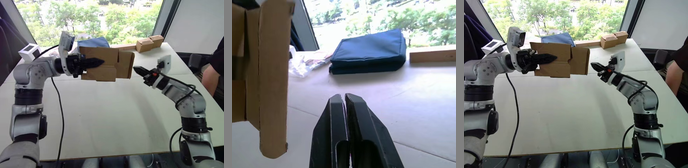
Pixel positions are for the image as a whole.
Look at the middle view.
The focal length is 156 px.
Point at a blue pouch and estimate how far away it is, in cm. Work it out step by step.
Location: (369, 53)
Endpoints: (333, 54), (405, 49)
Size in the image = sqrt((405 - 333)^2 + (54 - 49)^2) = 72 px
Real size: about 21.0 cm
Depth = focal length * real size / size in the image = 156 * 21.0 / 72 = 45.5 cm
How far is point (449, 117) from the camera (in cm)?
25.2
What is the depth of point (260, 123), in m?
0.086
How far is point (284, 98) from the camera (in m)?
0.084
